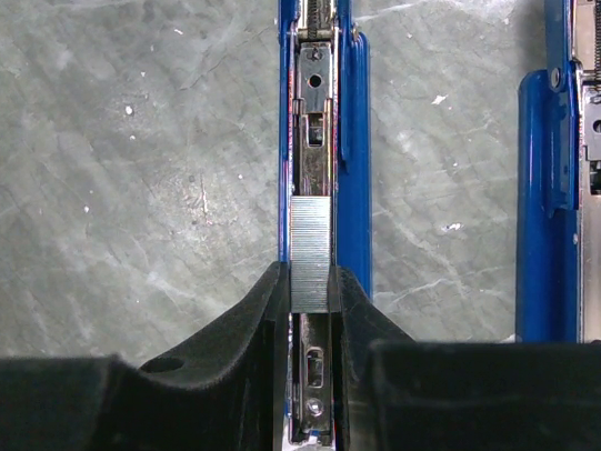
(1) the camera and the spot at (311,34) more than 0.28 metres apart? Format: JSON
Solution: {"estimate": false}
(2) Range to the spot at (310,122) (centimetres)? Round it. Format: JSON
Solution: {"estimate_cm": 15}
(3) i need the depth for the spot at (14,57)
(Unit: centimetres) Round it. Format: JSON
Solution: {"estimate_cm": 20}
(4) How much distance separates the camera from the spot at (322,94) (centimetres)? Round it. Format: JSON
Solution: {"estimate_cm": 15}
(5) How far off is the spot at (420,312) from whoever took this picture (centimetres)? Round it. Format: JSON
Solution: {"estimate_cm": 18}
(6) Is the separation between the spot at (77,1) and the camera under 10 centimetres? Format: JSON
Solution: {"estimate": false}
